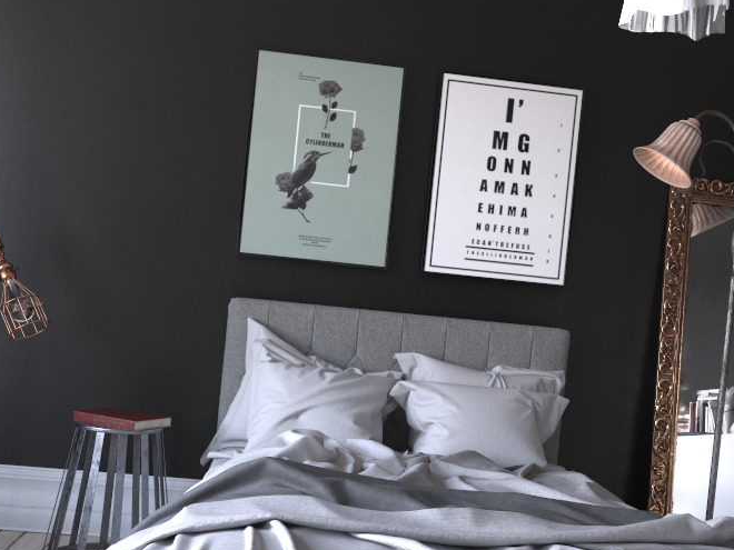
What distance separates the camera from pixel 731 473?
5.22m

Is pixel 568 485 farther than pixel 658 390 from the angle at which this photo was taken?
No

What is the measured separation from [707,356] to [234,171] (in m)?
2.72

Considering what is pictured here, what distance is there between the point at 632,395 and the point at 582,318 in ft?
1.67

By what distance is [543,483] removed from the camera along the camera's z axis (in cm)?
397

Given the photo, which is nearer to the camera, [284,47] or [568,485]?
[568,485]

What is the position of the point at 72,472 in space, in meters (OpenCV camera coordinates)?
(-1.31, 0.88, 4.40)

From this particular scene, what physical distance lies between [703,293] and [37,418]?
3.58m

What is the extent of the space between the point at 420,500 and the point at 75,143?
2.98 meters

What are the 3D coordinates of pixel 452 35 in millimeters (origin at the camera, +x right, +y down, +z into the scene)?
(454, -1276, 5294)

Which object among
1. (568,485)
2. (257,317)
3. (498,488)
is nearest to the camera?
(498,488)

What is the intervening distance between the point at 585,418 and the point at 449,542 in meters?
2.68

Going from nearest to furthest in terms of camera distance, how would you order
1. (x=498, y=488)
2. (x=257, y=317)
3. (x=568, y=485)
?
1. (x=498, y=488)
2. (x=568, y=485)
3. (x=257, y=317)

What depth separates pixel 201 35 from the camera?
5192 millimetres

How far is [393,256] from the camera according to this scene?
525cm

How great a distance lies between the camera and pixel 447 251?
5.23m

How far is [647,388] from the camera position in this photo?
5352 millimetres

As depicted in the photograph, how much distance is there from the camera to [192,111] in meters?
5.18

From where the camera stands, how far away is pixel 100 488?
5.09 m

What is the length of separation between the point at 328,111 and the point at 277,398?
1585mm

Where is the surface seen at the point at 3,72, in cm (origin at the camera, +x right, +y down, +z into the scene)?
(-184, -102, 511)

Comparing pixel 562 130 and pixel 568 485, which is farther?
pixel 562 130

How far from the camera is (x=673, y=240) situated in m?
5.32
